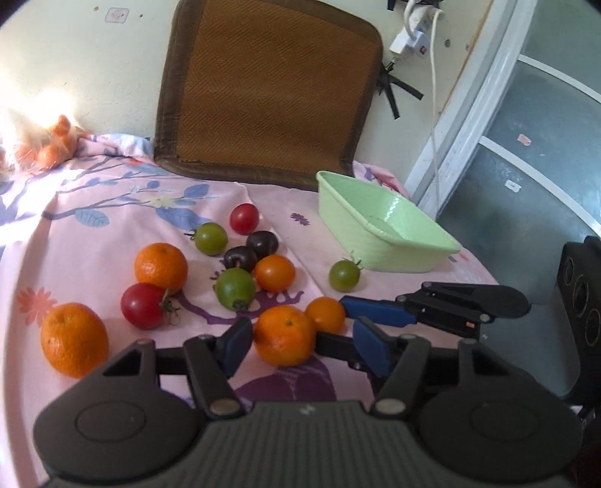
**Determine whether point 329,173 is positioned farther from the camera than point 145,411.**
Yep

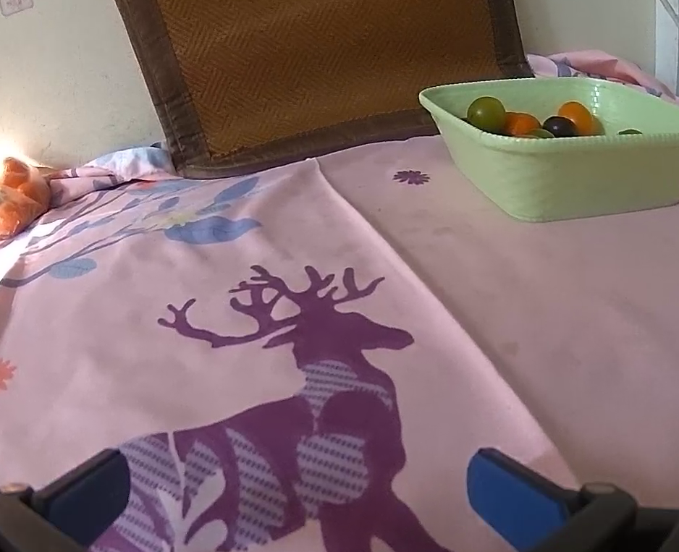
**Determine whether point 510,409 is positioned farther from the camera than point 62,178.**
Nope

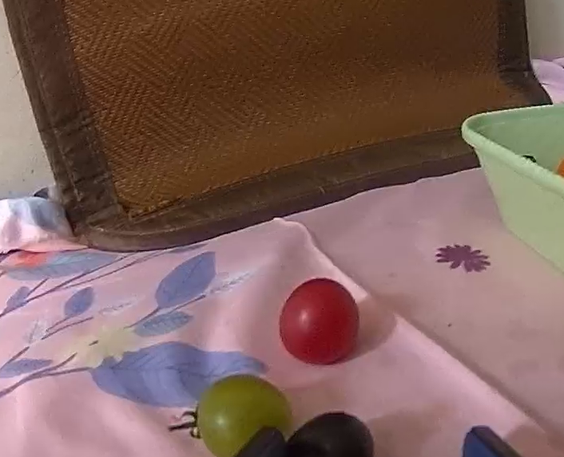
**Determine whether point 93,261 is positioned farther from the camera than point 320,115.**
Nope

